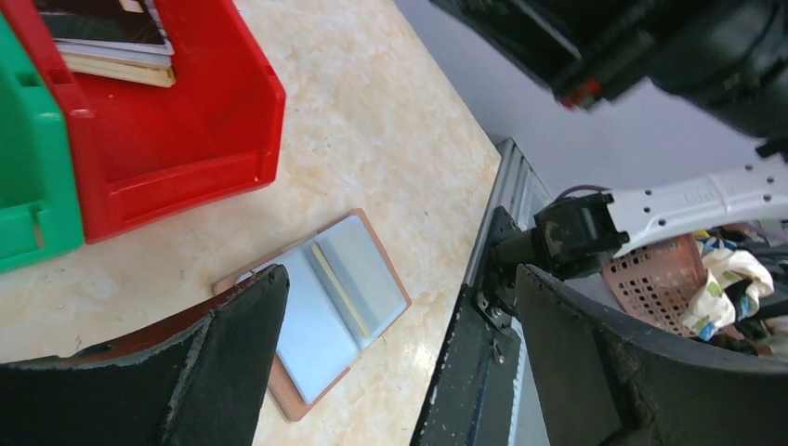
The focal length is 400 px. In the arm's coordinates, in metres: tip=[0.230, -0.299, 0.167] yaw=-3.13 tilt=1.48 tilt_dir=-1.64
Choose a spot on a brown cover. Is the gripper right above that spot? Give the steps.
Brown cover: at (294, 406)
Where the gripper would land: (229, 357)
Offset right in the picture ≈ 0.048 m
Offset up in the picture ≈ -0.024 m
Picture right, in the arm's axes = (cos(yaw), sin(yaw)) = (cos(-3.13), sin(-3.13)) = (-1.000, -0.012)
Picture up, in the arm's axes = (-sin(yaw), cos(yaw)) = (0.012, -1.000)
Move = offset right × picture right + offset up × picture up = 0.048 × (-1.000, -0.012) + (-0.024) × (0.012, -1.000) = (-0.048, 0.023) m
Goal = tip + move = (0.230, -0.299) + (-0.048, 0.023) = (0.182, -0.276) m
Length of the move = √((-0.048)² + 0.023²) = 0.053 m
Lined up (within 0.02 m)? 0.053 ≥ 0.02, so no
